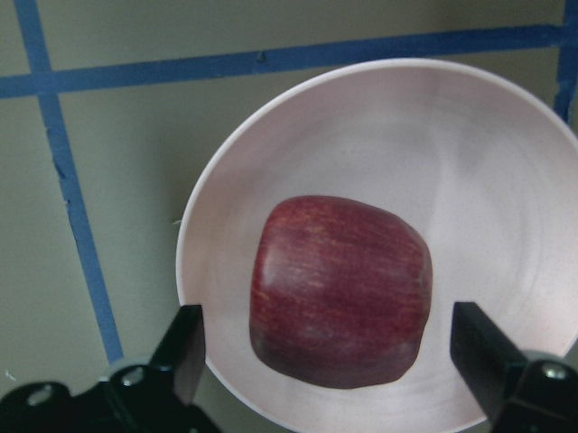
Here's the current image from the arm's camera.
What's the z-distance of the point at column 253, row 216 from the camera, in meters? 0.207
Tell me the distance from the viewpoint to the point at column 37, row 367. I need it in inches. 9.8
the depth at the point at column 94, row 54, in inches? 7.5
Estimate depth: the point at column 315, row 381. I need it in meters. 0.161
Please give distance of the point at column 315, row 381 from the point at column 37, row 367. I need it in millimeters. 184
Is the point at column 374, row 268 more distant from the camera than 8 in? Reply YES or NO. NO
